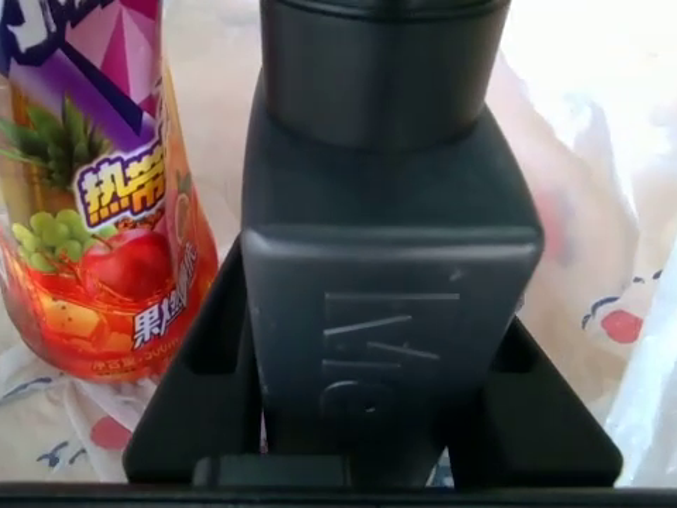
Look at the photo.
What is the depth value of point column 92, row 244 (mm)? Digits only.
103
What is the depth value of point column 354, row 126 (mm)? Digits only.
63
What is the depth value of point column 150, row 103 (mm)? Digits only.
91
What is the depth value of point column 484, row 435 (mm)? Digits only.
74
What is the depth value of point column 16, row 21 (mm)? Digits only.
67
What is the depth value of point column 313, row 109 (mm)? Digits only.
63
